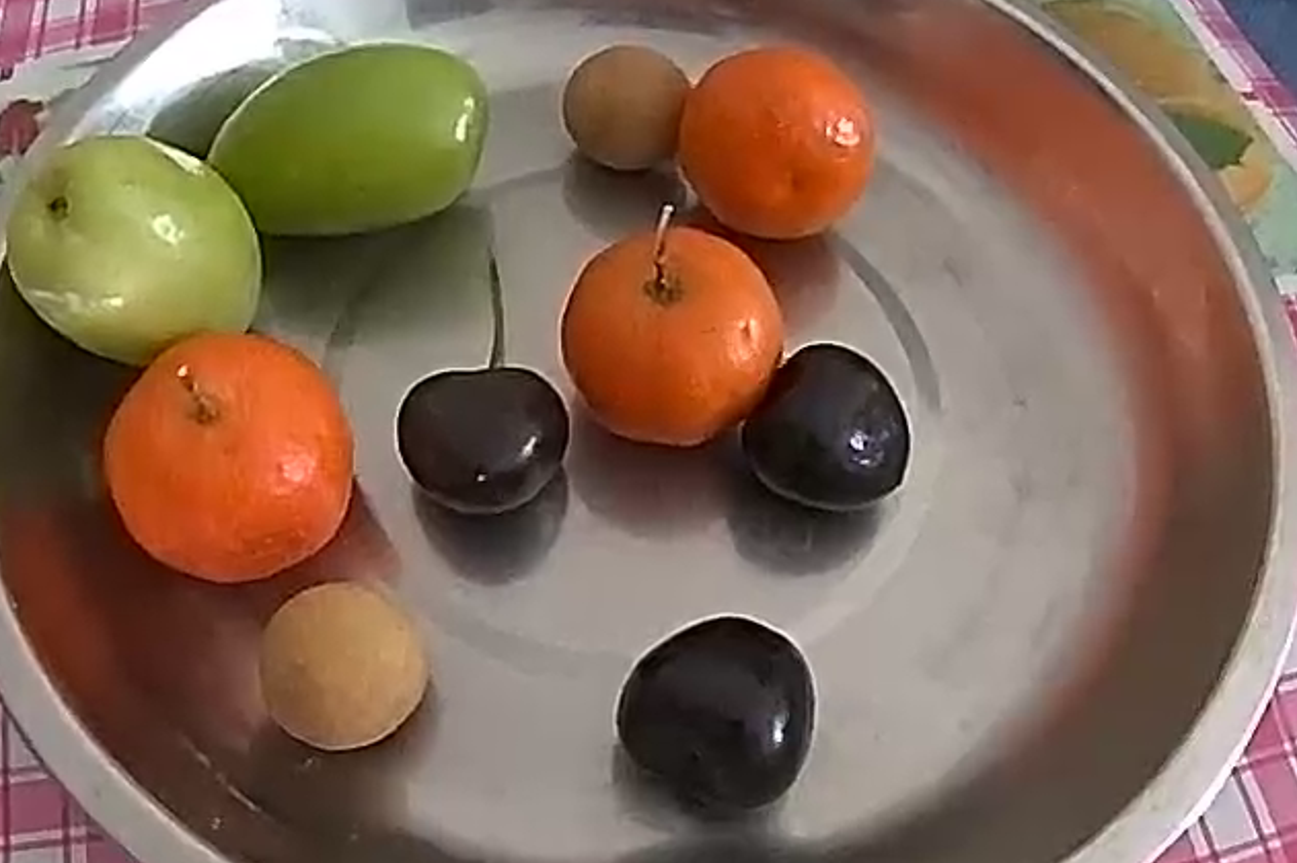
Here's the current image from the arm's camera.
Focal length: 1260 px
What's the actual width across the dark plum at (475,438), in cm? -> approx. 2.7 cm
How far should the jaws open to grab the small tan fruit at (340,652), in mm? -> approx. 25 mm
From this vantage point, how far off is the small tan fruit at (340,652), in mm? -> approx. 183 mm
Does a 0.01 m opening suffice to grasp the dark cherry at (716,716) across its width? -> no
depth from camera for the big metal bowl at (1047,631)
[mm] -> approx. 197 mm
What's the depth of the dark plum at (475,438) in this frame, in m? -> approx. 0.199 m
